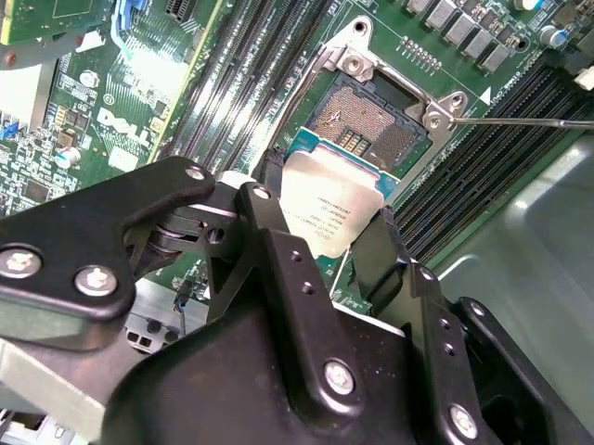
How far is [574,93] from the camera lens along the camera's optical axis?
0.528ft

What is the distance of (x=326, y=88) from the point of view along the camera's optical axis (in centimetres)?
16.6

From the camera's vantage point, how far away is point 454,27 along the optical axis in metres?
0.15

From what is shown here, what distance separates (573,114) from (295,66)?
0.13m

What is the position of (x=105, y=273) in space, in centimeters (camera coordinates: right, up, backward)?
(-3.3, -0.9, -6.3)

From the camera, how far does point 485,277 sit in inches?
7.52

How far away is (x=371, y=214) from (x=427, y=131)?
57 mm

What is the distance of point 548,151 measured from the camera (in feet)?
0.58

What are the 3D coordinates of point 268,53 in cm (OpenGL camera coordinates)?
(-1.2, 7.2, -15.8)

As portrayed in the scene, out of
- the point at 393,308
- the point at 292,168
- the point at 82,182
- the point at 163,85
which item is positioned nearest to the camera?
the point at 393,308

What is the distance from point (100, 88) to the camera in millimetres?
170

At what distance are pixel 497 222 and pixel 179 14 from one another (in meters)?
0.18

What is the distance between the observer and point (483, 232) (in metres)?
0.20

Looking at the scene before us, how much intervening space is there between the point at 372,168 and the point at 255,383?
4.13 inches

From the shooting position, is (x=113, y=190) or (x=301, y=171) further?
(x=301, y=171)

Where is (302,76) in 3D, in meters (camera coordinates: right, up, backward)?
(0.003, 0.064, -0.163)

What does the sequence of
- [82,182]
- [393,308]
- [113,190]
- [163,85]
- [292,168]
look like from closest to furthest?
[113,190]
[393,308]
[292,168]
[163,85]
[82,182]

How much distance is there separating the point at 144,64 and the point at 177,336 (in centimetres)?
20.6

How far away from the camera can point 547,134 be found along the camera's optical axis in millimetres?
173

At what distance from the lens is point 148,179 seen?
0.302 feet

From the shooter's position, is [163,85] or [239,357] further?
[163,85]

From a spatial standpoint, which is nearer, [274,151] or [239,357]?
[239,357]

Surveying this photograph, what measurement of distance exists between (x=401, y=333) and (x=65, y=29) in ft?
0.45
